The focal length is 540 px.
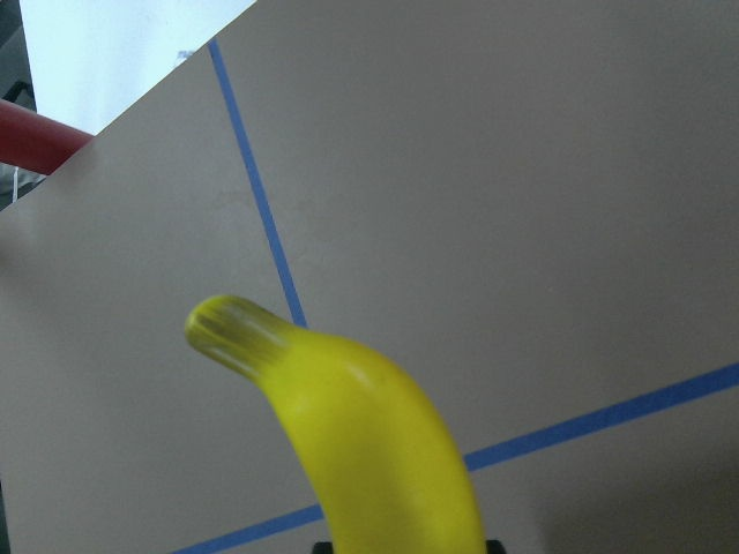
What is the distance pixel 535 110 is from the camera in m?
0.320

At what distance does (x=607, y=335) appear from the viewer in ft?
0.941

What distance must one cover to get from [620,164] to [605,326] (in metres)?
0.089

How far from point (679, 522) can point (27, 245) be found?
0.614 metres

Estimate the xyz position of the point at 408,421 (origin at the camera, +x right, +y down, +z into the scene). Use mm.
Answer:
(10, 37, 139)

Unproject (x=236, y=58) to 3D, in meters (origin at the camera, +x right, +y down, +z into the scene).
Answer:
(-0.111, -0.184, 0.446)

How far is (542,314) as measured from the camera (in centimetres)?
30.5

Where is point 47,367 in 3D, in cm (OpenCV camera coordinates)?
(-31.4, 8.6, 52.2)

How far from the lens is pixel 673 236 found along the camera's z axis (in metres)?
0.277

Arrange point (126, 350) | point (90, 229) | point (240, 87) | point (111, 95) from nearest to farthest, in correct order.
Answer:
point (240, 87) → point (126, 350) → point (90, 229) → point (111, 95)

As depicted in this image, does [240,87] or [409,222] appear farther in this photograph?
[240,87]

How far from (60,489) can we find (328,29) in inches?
18.41

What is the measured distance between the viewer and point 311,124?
15.78 inches

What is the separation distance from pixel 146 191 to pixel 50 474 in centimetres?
28.3

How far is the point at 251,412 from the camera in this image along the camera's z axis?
0.397m

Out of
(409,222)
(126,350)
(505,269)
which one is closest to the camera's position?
(505,269)

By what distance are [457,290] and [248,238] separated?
0.578 ft

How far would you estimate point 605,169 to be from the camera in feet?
0.975

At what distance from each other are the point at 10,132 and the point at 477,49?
45.2cm

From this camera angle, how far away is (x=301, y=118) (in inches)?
15.97

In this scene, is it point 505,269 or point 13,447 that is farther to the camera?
point 13,447

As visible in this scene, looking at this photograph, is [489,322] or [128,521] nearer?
[489,322]

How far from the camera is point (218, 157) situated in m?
0.443
